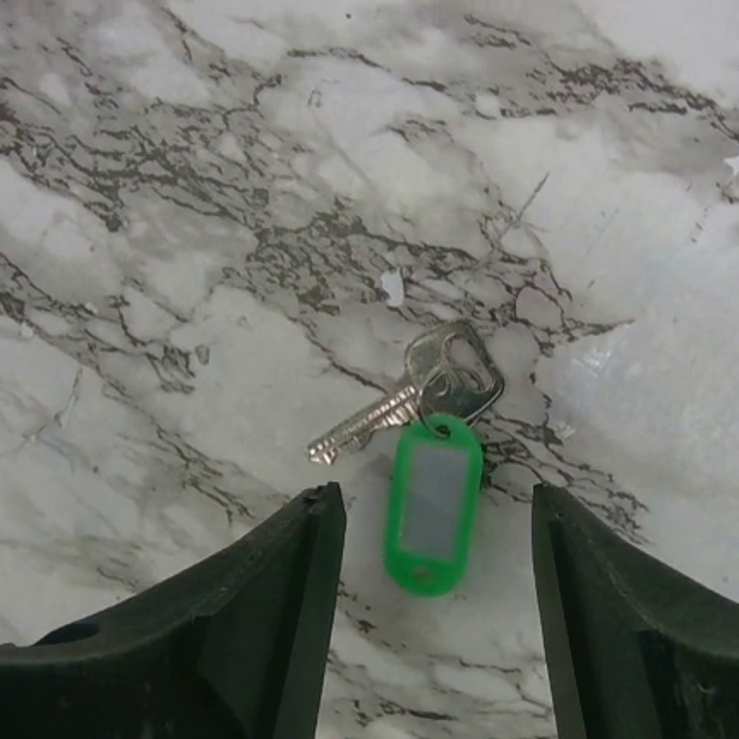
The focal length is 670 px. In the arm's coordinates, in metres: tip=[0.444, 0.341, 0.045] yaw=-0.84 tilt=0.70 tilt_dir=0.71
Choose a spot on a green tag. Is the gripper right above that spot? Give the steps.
Green tag: pixel (432, 499)
Spot straight below the gripper: (436, 480)
Gap right in the image ≈ -0.001 m
Gap up in the image ≈ -0.004 m
Image right, in the arm's axes = (cos(yaw), sin(yaw)) = (cos(-0.84), sin(-0.84)) = (0.667, -0.745)
Image up, in the arm's axes = (-sin(yaw), cos(yaw)) = (0.745, 0.667)
Move = gap right × image right + gap up × image up = -0.001 × (0.667, -0.745) + (-0.004) × (0.745, 0.667) = (-0.004, -0.002) m
Goal = tip + move = (0.444, 0.341) + (-0.004, -0.002) = (0.440, 0.339) m
Distance to move = √((-0.004)² + (-0.002)²) = 0.004 m
Lined up (within 0.02 m)? 0.004 < 0.02, so yes
